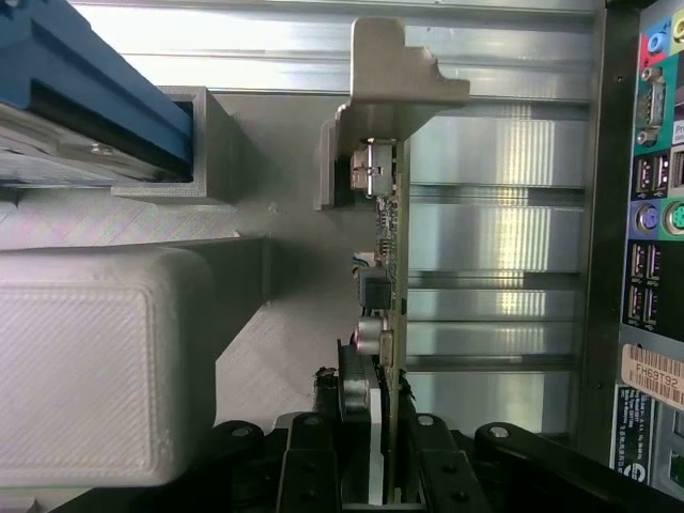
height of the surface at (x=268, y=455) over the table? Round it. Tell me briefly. The surface at (x=268, y=455) is 10cm above the table.
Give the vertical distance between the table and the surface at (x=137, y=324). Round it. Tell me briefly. Measured up from the table, the surface at (x=137, y=324) is at 14cm.
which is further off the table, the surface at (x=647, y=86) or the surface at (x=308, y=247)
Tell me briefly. The one that's higher is the surface at (x=647, y=86).
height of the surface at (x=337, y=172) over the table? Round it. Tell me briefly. The surface at (x=337, y=172) is 4cm above the table.
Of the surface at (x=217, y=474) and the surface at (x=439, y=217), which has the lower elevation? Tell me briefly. The one that's lower is the surface at (x=439, y=217).
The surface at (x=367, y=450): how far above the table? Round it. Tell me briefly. Relative to the table, the height of the surface at (x=367, y=450) is 8cm.
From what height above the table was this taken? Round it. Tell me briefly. The camera is 19cm above the table.
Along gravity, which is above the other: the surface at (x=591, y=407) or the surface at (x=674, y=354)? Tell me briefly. The one that's higher is the surface at (x=674, y=354).
